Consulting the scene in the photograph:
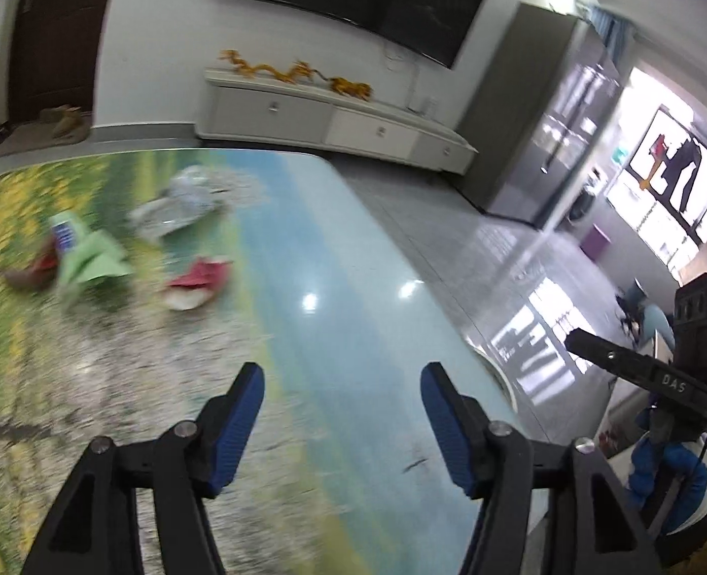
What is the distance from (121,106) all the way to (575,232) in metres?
4.61

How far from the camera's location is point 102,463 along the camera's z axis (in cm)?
5.0

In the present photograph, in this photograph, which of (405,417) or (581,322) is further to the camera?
(581,322)

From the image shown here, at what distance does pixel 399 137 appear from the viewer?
168.4cm

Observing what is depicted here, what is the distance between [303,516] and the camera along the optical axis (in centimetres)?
15.2

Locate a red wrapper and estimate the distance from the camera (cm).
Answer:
[198,281], 21.4 cm

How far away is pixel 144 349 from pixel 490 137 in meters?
2.37

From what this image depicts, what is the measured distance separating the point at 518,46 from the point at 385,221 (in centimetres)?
175.8

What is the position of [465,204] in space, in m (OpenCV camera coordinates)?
(0.818, -0.600, 2.117)

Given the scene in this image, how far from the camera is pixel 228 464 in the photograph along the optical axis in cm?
7.0

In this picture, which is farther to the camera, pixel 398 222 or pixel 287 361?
pixel 398 222

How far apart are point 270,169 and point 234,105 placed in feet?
3.40

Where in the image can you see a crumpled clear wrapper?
(185, 203)

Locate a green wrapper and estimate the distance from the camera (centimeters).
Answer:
(92, 261), 18.2 centimeters

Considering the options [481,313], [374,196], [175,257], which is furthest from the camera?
[374,196]

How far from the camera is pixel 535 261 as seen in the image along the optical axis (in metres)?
1.97

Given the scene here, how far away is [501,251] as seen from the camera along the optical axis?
5.894 feet

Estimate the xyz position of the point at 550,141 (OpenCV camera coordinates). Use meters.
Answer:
(1.460, -1.069, 1.777)

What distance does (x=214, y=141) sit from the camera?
1280 millimetres

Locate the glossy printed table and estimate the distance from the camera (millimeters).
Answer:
(327, 269), 319 millimeters

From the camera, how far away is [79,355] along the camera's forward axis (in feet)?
0.51
